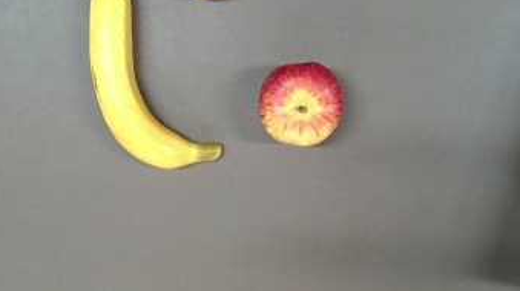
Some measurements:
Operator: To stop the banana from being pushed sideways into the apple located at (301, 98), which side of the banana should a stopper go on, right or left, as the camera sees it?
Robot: right
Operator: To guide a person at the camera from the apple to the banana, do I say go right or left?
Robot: left
